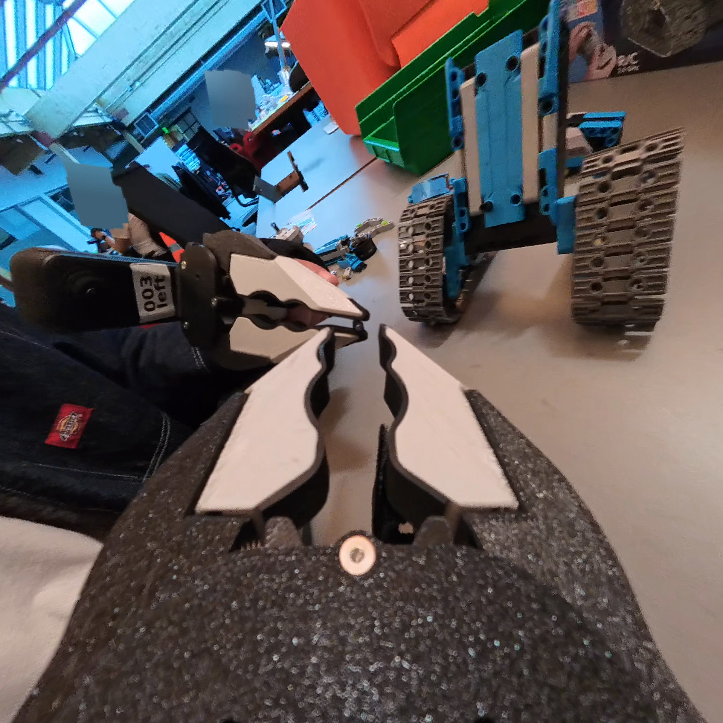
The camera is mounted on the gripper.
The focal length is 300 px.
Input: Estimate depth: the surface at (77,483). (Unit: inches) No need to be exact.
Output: The surface at (77,483) sits about 10 in away.
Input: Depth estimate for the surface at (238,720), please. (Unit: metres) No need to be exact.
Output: It's about 0.04 m away.
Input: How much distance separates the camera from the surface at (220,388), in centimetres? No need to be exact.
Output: The surface at (220,388) sits about 38 cm away.
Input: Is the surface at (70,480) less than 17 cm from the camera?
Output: nope
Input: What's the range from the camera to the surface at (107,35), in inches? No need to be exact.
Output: 175 in or so.
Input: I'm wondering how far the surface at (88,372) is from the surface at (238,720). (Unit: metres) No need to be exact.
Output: Just about 0.37 m.
